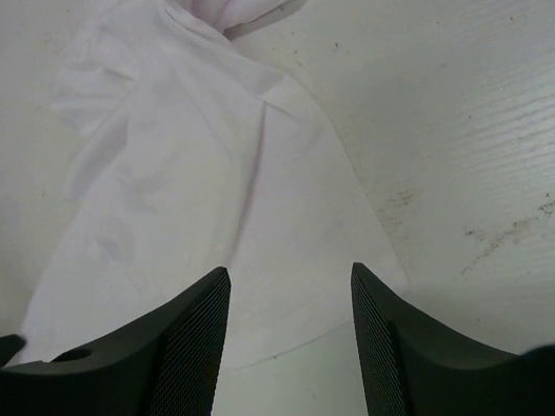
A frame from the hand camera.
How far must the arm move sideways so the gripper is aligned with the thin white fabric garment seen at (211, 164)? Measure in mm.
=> left 57 millimetres
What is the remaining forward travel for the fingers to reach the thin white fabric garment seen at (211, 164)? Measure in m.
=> 0.133 metres
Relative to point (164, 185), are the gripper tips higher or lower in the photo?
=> lower
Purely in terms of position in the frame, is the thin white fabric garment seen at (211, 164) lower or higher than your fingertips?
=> higher
